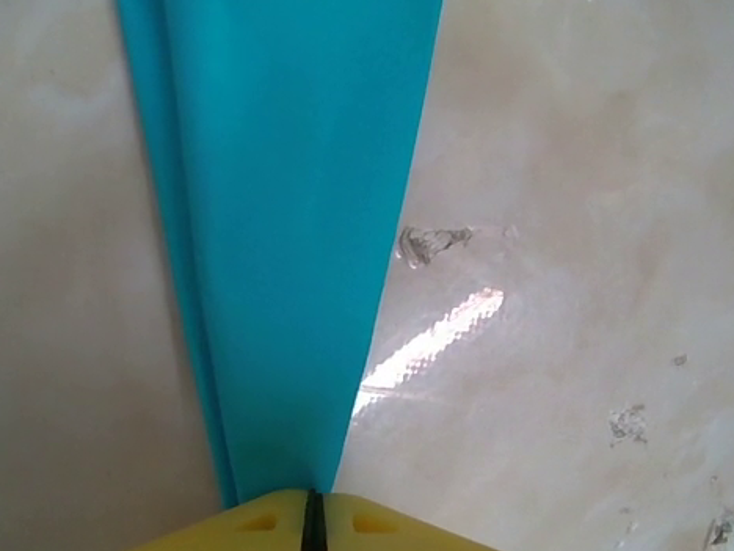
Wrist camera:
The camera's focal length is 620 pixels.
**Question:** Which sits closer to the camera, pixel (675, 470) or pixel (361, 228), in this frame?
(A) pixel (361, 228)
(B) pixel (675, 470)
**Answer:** (A) pixel (361, 228)

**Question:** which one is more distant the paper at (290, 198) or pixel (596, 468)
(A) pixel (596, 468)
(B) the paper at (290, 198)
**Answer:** (A) pixel (596, 468)

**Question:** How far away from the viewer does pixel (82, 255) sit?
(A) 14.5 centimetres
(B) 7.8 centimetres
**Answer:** (B) 7.8 centimetres

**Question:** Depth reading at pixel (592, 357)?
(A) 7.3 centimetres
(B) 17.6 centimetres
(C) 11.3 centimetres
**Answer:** (C) 11.3 centimetres

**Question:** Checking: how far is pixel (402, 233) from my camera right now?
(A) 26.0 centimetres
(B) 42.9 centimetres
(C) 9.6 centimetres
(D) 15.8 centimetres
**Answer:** (C) 9.6 centimetres

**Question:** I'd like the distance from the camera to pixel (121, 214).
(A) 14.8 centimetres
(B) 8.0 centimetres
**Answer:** (B) 8.0 centimetres

